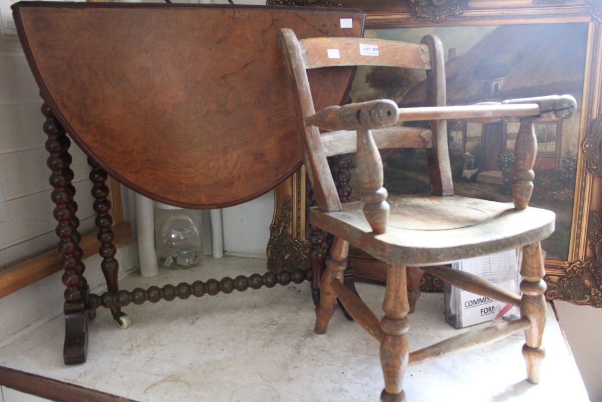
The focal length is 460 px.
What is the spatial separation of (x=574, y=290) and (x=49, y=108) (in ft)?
6.09

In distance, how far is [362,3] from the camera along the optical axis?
1.70m

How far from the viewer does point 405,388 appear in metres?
1.23

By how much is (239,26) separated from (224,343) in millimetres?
984

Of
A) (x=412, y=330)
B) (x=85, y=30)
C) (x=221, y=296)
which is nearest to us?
(x=85, y=30)

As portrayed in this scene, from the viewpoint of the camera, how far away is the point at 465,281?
1.28 metres

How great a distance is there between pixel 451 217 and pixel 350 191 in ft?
1.49

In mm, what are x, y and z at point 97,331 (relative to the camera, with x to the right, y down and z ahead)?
(-694, 443, 1563)

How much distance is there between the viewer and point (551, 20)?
1567mm

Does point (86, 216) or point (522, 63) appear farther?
point (86, 216)

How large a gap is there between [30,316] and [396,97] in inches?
60.4

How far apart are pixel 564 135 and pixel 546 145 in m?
0.06

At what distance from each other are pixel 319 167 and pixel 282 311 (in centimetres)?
69

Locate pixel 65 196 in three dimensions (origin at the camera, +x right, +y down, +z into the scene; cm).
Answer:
(-71, -1, 137)

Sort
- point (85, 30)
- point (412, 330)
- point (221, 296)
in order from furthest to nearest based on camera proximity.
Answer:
point (221, 296)
point (412, 330)
point (85, 30)

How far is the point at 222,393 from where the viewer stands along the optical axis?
1.23 metres

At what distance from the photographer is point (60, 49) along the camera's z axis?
1.25 meters

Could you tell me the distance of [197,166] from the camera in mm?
1378

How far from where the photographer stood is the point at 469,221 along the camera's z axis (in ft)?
3.62

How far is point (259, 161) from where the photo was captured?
1.42 m

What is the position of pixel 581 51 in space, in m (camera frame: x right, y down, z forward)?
(0.95, -0.50, 1.55)

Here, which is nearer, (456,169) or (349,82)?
(349,82)
